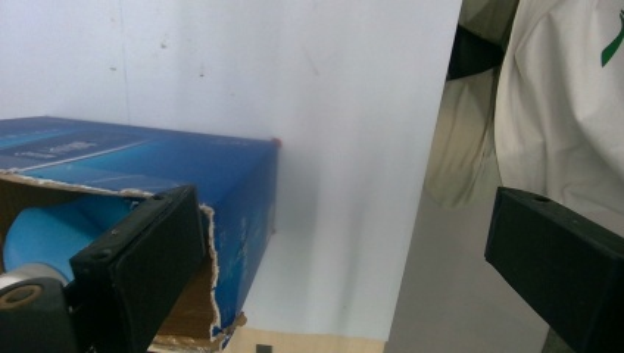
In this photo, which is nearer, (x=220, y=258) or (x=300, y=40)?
(x=220, y=258)

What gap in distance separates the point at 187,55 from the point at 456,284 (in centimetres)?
107.5

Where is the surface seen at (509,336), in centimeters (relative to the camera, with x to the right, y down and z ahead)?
(69.0, 55.6, 110.6)

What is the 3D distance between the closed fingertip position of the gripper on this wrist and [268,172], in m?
0.177

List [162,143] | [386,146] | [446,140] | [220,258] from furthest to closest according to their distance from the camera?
[446,140]
[386,146]
[162,143]
[220,258]

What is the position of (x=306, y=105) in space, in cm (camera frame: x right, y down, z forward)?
(-0.5, -6.8, 30.3)

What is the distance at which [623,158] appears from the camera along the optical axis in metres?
0.281

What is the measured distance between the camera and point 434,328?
3.666 ft

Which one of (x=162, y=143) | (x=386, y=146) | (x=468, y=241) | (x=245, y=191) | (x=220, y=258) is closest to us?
(x=220, y=258)

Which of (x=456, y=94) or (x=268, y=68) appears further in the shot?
(x=456, y=94)

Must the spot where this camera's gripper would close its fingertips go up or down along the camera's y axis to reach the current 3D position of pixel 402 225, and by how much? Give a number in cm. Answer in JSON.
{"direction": "down", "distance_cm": 4.3}

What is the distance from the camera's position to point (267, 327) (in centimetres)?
38.4

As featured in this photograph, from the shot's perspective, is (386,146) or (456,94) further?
(456,94)

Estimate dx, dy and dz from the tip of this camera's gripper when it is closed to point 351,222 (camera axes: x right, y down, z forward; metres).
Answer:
(0.031, 0.041, 0.221)

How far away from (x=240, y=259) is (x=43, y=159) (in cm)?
13.5

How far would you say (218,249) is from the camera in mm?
170

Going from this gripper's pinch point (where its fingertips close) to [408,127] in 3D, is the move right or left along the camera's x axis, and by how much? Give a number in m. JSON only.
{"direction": "right", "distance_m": 0.081}

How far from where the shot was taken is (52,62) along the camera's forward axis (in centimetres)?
31.1

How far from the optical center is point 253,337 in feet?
1.284

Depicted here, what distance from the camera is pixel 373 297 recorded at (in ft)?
1.180

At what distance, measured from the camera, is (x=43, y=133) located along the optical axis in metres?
0.256

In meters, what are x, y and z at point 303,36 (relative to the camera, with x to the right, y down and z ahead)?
(-0.007, -0.126, 0.285)

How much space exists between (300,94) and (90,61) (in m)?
0.208

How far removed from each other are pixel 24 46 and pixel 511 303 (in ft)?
4.377

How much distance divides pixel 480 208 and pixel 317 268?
31.41 inches

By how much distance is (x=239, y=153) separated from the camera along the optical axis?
26.0 cm

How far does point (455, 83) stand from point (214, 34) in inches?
12.70
